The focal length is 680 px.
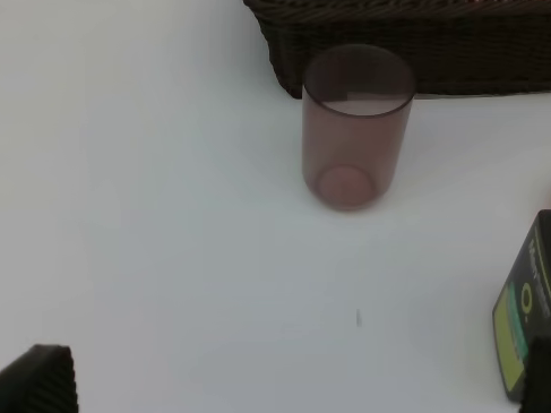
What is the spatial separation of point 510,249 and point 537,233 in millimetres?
120

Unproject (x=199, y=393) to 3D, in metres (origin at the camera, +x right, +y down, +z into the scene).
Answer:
(-0.043, 0.105, 0.389)

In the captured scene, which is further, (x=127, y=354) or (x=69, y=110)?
(x=69, y=110)

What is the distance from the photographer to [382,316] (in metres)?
0.421

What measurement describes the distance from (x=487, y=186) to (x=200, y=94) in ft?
0.754

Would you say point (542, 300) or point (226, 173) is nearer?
point (542, 300)

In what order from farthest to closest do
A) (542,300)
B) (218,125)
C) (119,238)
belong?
(218,125), (119,238), (542,300)

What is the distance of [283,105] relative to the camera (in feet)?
1.770

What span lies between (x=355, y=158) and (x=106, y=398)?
0.201 m

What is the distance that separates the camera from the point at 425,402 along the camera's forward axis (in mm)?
388

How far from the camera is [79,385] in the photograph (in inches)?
15.43

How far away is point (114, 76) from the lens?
557 mm

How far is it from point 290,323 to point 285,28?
0.198 meters

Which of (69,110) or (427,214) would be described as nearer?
(427,214)

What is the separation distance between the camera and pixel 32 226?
1.512ft

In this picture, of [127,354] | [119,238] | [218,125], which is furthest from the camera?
[218,125]

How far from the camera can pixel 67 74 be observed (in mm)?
557

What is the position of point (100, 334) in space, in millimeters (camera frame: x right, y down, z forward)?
(-104, 76, 411)

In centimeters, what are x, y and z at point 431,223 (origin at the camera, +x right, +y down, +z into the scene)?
(10.6, 1.2, 46.7)

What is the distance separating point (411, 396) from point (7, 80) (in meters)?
0.391

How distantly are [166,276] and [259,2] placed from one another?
0.188 metres

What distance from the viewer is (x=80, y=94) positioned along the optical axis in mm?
543

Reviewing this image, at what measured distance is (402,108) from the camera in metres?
0.393
